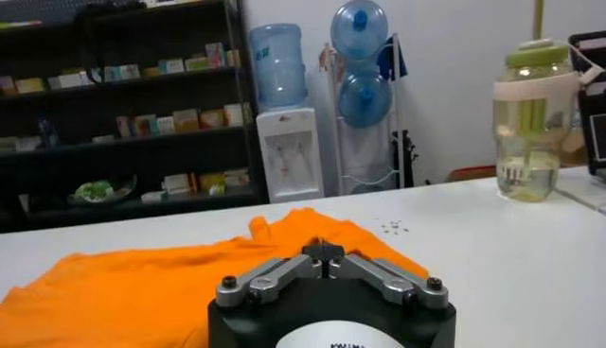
The distance separating the spot at (x=349, y=189) and the shirt located at (x=141, y=283) is roughly 1.6 m.
The depth of the shirt located at (x=141, y=283) is 0.4 m.
The spot at (x=251, y=85) and the spot at (x=313, y=163) are 0.6 m apart.
The spot at (x=313, y=163) appears at a camera distance of 1.6 m.
The spot at (x=349, y=189) lies at roughly 1.9 m from the camera.
In this image, the depth of the spot at (x=326, y=108) is roughly 1.9 m.
